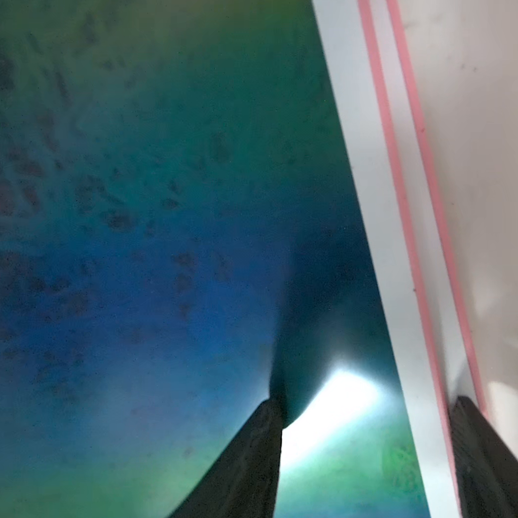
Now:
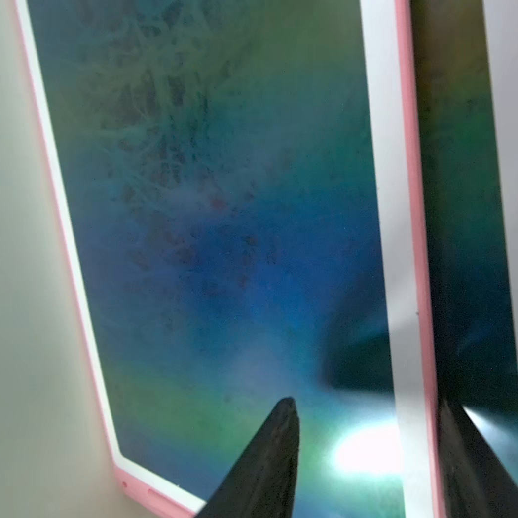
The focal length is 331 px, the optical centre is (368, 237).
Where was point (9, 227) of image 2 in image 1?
out of view
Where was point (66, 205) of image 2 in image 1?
out of view
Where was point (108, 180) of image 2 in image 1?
out of view
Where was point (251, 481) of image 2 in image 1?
on the gripper
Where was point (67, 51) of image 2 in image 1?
out of view
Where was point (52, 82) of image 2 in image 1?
out of view
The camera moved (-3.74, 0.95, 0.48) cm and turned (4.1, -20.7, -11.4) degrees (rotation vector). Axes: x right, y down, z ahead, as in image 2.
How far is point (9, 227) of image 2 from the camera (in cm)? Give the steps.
Match in image 1: out of view, so can't triangulate
Depth ≈ 15.3 cm
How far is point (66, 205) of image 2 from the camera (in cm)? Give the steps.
Match in image 1: out of view, so can't triangulate
Depth ≈ 16.3 cm
